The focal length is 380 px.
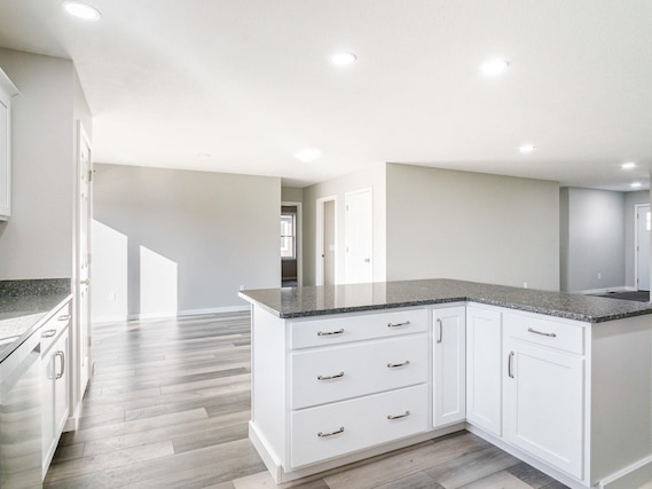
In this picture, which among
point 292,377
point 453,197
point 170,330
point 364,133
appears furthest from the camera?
point 453,197

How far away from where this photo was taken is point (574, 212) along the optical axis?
330 inches

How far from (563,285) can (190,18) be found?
891 cm

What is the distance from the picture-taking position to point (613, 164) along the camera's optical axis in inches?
221

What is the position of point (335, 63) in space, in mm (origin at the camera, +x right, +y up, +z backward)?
(59, 1167, -2426)

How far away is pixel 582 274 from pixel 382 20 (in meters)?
8.75

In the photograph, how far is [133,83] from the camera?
109 inches

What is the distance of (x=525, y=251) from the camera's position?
6.90 m

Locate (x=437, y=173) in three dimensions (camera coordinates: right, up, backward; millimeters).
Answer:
(1775, 1133, -5985)

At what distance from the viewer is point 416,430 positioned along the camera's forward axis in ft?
7.12

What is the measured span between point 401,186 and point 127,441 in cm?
458

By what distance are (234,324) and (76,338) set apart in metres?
2.90

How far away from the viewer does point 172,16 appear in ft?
6.33

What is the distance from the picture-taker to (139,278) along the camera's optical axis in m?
5.83

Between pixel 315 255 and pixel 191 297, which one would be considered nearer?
pixel 191 297

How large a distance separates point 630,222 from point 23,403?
11475 millimetres

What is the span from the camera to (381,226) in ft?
18.5

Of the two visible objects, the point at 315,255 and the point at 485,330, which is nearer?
the point at 485,330

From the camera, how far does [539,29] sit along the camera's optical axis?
2.01m

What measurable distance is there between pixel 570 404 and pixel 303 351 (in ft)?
4.22

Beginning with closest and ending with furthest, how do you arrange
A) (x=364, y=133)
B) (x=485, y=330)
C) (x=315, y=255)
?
(x=485, y=330) → (x=364, y=133) → (x=315, y=255)

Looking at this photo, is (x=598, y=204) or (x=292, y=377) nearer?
(x=292, y=377)

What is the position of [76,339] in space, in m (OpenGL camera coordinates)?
(-1.70, -0.65, -2.57)
